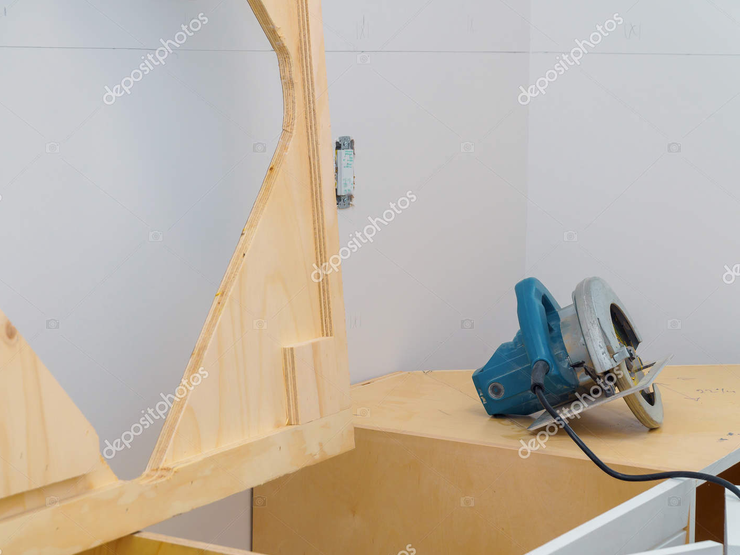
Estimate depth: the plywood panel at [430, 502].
1.70m
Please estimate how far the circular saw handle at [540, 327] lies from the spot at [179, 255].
0.53m
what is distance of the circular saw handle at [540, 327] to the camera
1.64m
